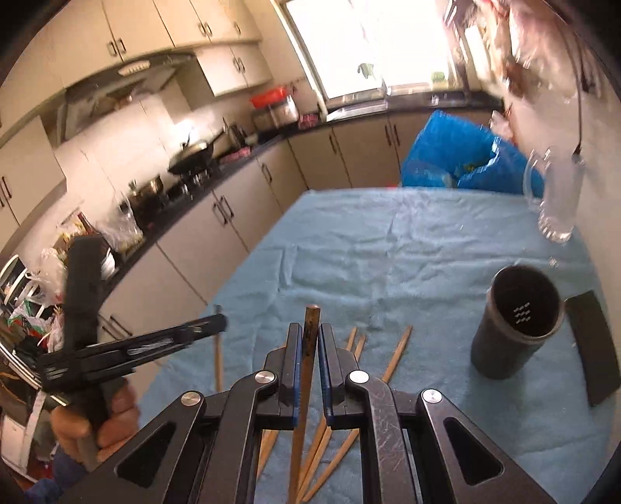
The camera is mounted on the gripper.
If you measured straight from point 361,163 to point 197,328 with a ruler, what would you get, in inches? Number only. 59.5
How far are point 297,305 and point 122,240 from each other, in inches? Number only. 36.6
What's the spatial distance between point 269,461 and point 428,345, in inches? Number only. 9.0
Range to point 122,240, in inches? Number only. 32.2
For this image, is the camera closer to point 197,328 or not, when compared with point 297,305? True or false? true
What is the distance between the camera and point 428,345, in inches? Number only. 9.6
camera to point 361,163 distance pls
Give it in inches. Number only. 56.0
